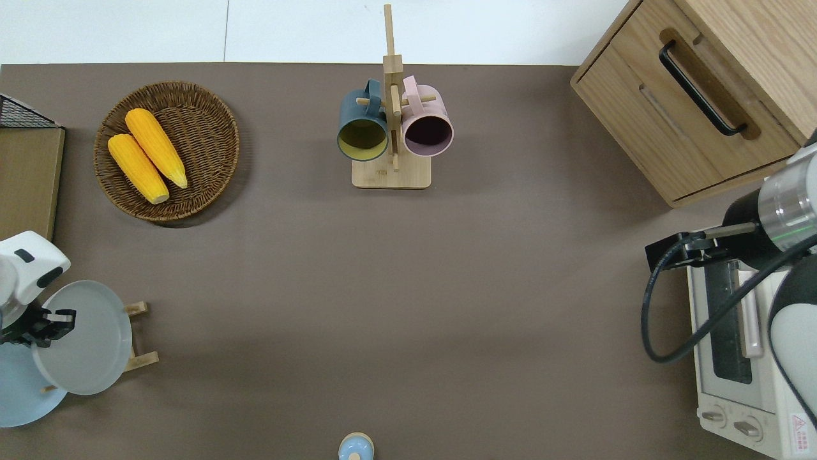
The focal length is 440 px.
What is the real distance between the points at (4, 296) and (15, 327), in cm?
8.2
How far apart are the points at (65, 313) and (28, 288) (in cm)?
12.1
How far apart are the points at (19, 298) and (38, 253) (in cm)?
5.8
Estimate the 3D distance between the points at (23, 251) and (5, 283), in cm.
6.2
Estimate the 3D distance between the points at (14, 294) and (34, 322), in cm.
9.3
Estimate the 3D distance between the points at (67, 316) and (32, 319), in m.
0.056
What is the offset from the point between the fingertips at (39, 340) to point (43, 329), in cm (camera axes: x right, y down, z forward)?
3.4, -2.4, -3.5
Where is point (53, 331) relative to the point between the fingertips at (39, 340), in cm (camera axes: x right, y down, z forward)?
5.6, -2.3, -4.4
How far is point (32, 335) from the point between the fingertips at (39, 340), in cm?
8.8
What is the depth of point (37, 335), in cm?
60.8
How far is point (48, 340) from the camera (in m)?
0.647
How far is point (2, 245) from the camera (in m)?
0.518
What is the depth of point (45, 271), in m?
0.523
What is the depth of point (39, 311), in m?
0.569
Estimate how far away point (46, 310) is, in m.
0.587
